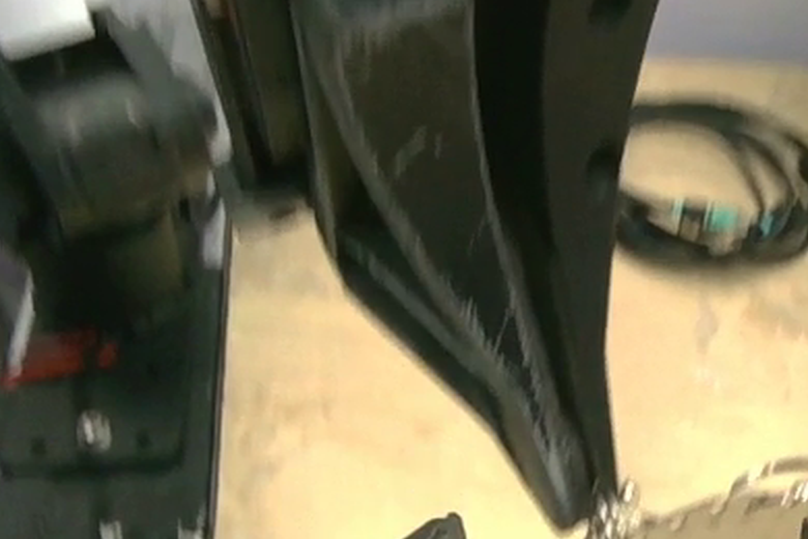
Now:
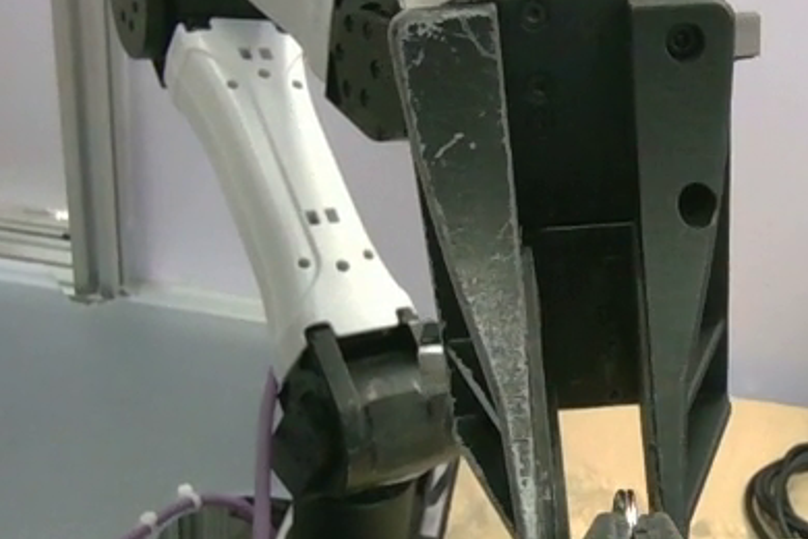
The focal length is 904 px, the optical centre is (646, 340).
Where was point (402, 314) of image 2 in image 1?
[95, 9]
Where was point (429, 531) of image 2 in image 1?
[211, 258]
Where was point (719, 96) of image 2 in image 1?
moved
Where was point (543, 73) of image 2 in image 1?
moved
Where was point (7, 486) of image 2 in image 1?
out of view
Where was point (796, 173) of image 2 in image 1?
out of view
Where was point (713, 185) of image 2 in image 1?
moved
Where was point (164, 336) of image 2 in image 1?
out of view
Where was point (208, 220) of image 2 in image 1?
out of view
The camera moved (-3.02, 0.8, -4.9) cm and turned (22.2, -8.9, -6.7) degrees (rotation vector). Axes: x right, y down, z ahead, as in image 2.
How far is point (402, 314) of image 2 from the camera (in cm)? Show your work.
In image 1: (95, 9)
Lens distortion: too large to triangulate
Estimated depth: about 45.4 cm
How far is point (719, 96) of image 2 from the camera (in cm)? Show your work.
In image 1: it moved, so can't triangulate
Estimated depth: about 18.4 cm
